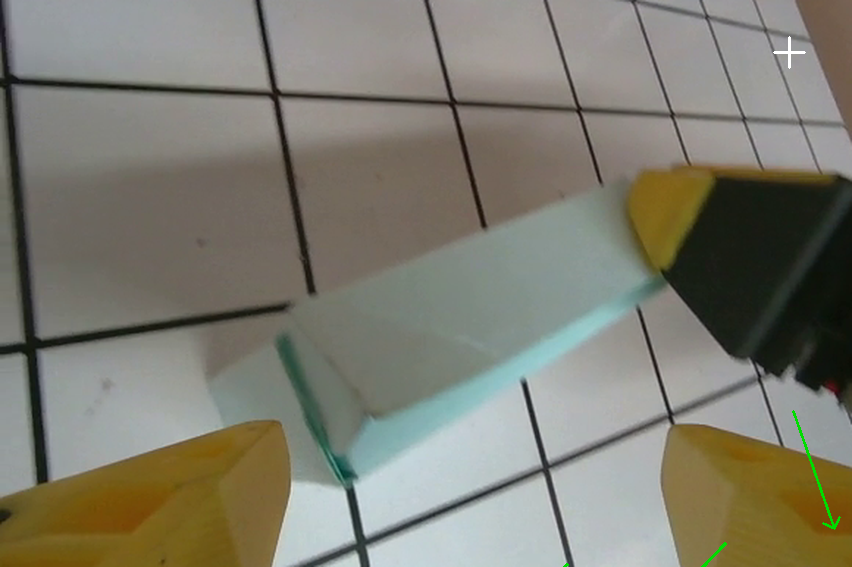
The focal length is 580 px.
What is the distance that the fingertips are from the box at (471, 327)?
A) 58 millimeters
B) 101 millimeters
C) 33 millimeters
A)
